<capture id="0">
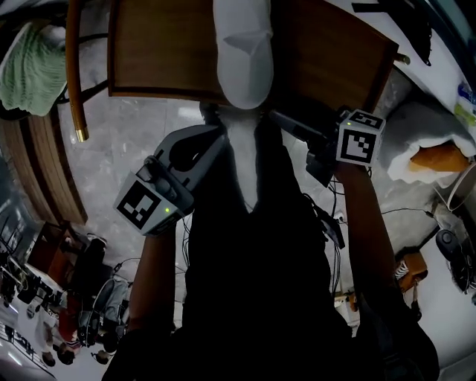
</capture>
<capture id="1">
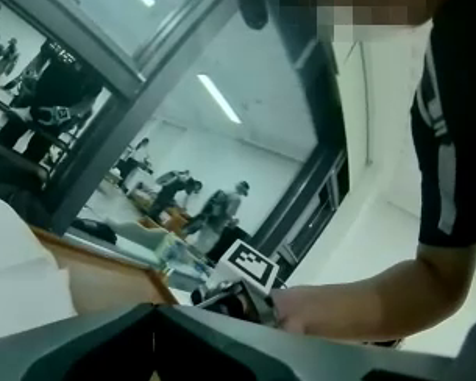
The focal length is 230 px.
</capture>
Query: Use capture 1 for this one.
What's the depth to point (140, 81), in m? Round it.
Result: about 0.67 m
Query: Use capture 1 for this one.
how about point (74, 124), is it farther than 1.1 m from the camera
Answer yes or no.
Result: no
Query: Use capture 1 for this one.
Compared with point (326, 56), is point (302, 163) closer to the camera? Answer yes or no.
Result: no
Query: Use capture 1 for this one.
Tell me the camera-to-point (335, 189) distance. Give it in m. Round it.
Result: about 2.53 m
